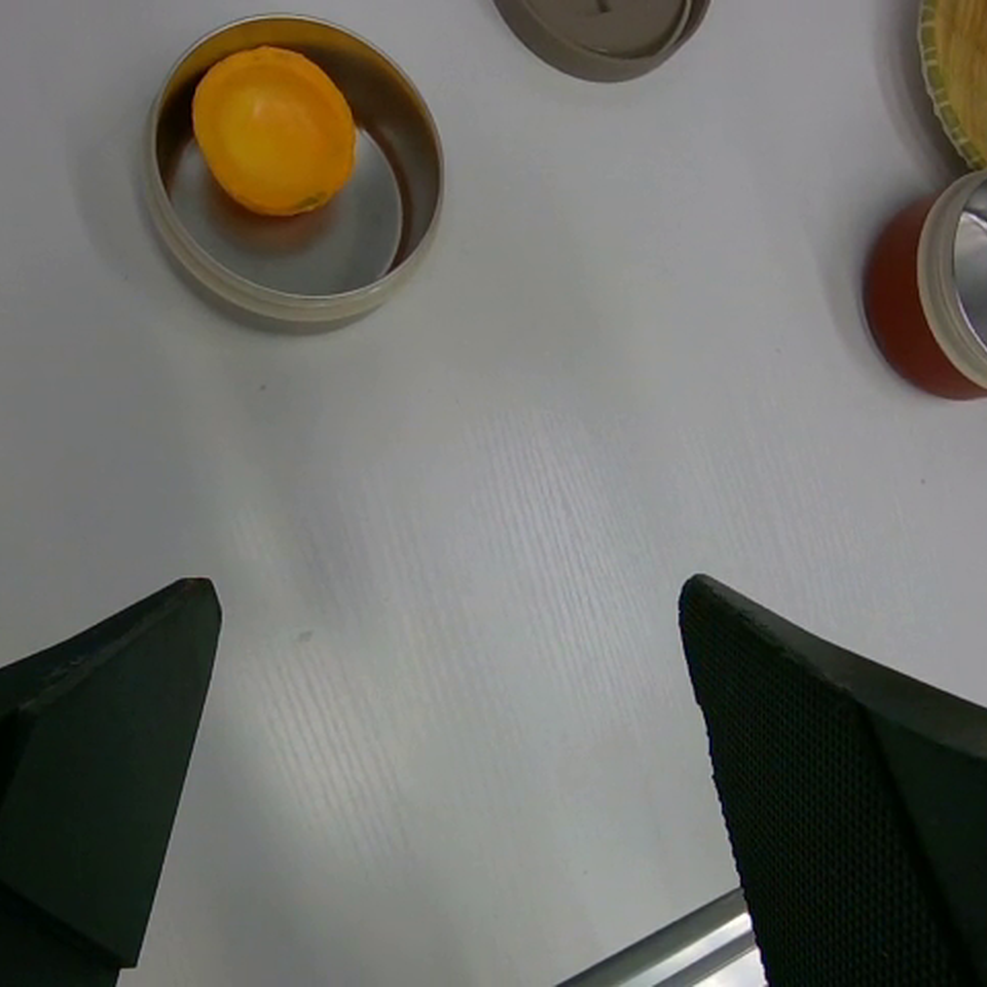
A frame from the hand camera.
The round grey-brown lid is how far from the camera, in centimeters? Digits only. 38.4
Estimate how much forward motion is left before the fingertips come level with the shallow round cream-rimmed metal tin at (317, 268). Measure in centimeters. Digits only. 21.5
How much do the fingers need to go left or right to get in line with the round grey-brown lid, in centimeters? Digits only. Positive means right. 7.1
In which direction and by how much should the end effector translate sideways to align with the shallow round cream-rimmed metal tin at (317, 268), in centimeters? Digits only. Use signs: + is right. -5.4
